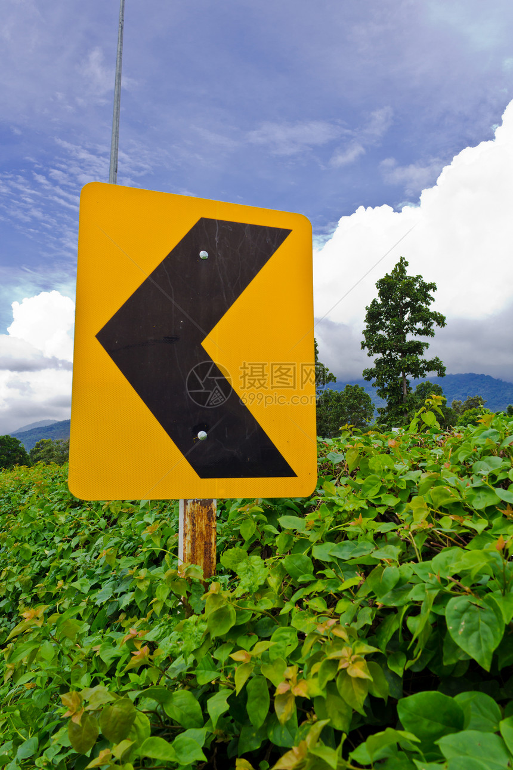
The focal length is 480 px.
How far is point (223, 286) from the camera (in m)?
1.22
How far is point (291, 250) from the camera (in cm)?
129.6
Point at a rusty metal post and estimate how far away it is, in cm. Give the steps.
Pixel: (198, 533)
Endpoints: (196, 499), (204, 576)
Size in pixels = √((204 − 196)² + (576 − 499)²) = 77 px
True size ≈ 19.0 cm
Depth = focal length × true size / size in pixels = 480 × 19.0 / 77 = 118.4 cm
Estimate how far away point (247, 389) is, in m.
1.18
